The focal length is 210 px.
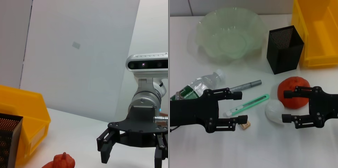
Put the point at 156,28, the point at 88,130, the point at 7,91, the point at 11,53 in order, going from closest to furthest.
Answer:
the point at 7,91 → the point at 88,130 → the point at 11,53 → the point at 156,28

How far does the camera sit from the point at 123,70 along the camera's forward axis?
816 millimetres

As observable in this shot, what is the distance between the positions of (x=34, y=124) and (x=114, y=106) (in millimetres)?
401

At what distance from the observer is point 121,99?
2.770m

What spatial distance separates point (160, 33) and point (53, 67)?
1.901m

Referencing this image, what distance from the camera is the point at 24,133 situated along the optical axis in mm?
376

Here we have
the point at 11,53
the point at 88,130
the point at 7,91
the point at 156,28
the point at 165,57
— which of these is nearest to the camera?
the point at 165,57

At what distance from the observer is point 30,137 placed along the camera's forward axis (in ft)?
1.337

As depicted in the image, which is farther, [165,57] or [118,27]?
[118,27]

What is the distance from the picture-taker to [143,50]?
246.7 centimetres

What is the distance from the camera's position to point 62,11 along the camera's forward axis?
2.716ft

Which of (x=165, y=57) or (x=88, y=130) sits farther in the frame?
(x=88, y=130)

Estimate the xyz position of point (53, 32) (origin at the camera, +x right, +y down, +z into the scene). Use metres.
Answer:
(-0.117, -0.202, 0.841)

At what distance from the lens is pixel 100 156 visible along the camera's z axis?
20.42 inches

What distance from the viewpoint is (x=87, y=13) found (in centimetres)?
81.5

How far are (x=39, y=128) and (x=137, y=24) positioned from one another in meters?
2.258

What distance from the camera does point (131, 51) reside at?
2492 mm

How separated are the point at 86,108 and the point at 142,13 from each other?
76.25 inches

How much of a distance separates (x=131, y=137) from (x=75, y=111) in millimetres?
512

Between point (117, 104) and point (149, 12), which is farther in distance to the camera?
point (149, 12)

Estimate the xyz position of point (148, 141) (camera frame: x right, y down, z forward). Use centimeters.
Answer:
(10.9, 9.6, 35.6)

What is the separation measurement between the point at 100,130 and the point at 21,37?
0.453m

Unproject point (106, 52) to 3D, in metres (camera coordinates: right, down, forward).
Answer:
(0.086, -0.122, 0.820)
